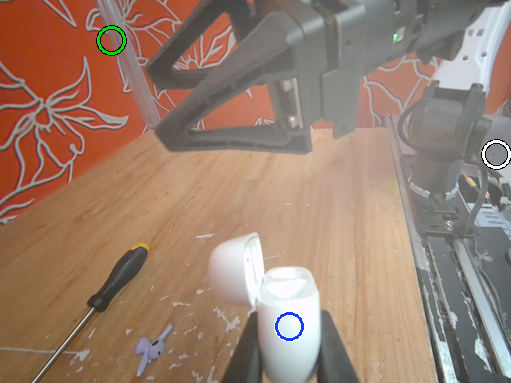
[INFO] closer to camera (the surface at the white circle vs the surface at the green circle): surface at the white circle
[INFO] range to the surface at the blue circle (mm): 70
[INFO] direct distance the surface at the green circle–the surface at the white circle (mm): 978
